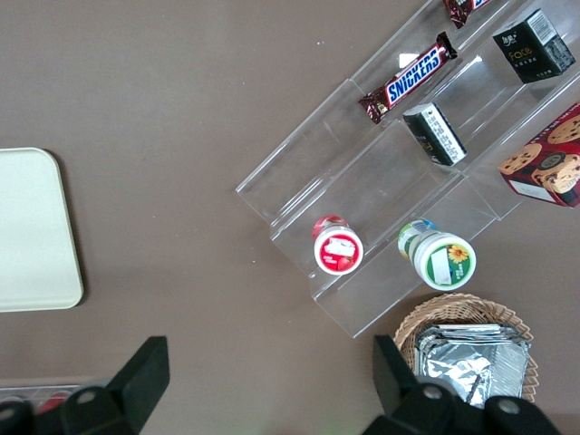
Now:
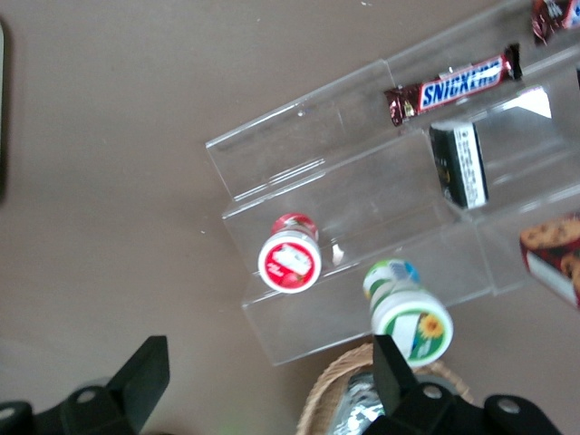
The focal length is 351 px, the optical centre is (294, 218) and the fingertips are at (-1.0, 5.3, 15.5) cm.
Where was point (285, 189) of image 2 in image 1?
[312, 201]
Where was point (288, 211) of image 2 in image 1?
[319, 218]
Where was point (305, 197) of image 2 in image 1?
[329, 201]
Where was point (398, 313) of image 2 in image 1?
[431, 252]
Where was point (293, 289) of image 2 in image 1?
[348, 269]
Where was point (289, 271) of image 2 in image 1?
[341, 256]
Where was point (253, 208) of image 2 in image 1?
[292, 224]
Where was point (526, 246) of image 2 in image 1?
[505, 174]
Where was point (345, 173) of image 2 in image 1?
[353, 172]
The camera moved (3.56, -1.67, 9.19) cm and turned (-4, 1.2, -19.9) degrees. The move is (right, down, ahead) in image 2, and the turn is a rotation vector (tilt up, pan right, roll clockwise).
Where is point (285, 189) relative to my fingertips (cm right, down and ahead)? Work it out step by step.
In image 1: (312, 201)
Lens distortion: small
Without the rotation = (312, 201) rotated by (4, -1.2, 19.9) degrees = (314, 183)
Shift in x = 314 − 285 = 29 px
Pixels from centre = 314 − 294 = 20 px
Depth = (focal length × move right − pixels from centre × move ahead) ÷ shift = (351 × 3.56 − 20 × 9.19) ÷ 29 = (1249.56 − 183.8) ÷ 29 = 1065.76 ÷ 29 = 36.8 cm
Right of the camera = (x − centre x) × depth ÷ focal length = (285 − 294) × 36.8 ÷ 351 = -0.9 cm
Down from the camera = (y − centre y) × depth ÷ focal length = (189 − 218) × 36.8 ÷ 351 = -3.0 cm
Offset = (right, down, depth) − fingertips = (-0.9, -3.0, 36.8) − (-1.0, 5.3, 15.5) = (0.1, -8.3, 21.3) cm
Between the fingers? no
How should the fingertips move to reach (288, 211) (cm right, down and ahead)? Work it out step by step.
In image 1: (319, 218)
Lens distortion: small
Without the rotation = (319, 218) rotated by (4, -1.2, 19.9) degrees = (315, 201)
Shift in x = 315 − 288 = 27 px
Pixels from centre = 315 − 294 = 21 px
Depth = (focal length × move right − pixels from centre × move ahead) ÷ shift = (351 × 3.56 − 21 × 9.19) ÷ 27 = (1249.56 − 192.99) ÷ 27 = 1056.57 ÷ 27 = 39.1 cm
Right of the camera = (x − centre x) × depth ÷ focal length = (288 − 294) × 39.1 ÷ 351 = -0.7 cm
Down from the camera = (y − centre y) × depth ÷ focal length = (211 − 218) × 39.1 ÷ 351 = -0.8 cm
Offset = (right, down, depth) − fingertips = (-0.7, -0.8, 39.1) − (-1.0, 5.3, 15.5) = (0.3, -6.1, 23.6) cm
Between the fingers? no
